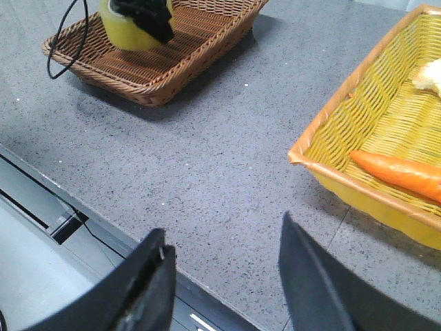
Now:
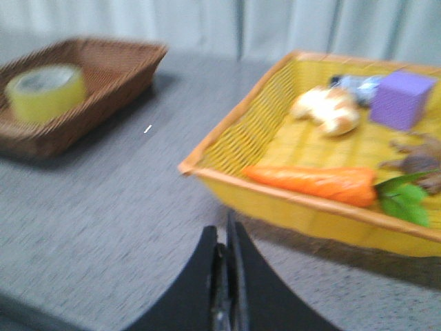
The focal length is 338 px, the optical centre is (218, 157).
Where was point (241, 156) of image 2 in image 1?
[350, 136]
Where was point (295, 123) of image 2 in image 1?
[415, 94]
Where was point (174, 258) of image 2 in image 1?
[273, 233]
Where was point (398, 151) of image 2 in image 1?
out of view
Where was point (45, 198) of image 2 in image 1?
[153, 149]
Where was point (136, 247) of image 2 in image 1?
[237, 215]
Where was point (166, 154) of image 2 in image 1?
[265, 116]
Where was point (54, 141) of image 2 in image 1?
[162, 94]
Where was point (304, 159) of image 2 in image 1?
[418, 144]
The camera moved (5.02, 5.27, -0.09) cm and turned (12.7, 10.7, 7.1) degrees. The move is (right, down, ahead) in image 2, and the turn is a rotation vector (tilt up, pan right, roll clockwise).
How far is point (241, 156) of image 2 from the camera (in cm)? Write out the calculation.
In image 1: (350, 136)
Lens distortion: small
With the camera's turn undone = (350, 136) rotated by (-12.7, -10.7, -7.1) degrees = (283, 199)
Shift in y = 199 - 156 = 43 px
Pixels from centre = 199 - 157 = 42 px
Depth = (focal length * move down - pixels from centre * move ahead) / shift = (338 * 5.27 - 42 * (-0.09)) / 43 = (1781.26 - (-3.78)) / 43 = 1785.04 / 43 = 41.5 cm
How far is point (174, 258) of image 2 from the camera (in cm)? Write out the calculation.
In image 1: (273, 233)
Lens distortion: small
With the camera's turn undone = (273, 233) rotated by (-12.7, -10.7, -7.1) degrees = (225, 311)
Shift in y = 311 - 258 = 53 px
Pixels from centre = 311 - 157 = 154 px
Depth = (focal length * move down - pixels from centre * move ahead) / shift = (338 * 5.27 - 154 * (-0.09)) / 53 = (1781.26 - (-13.86)) / 53 = 1795.12 / 53 = 33.9 cm
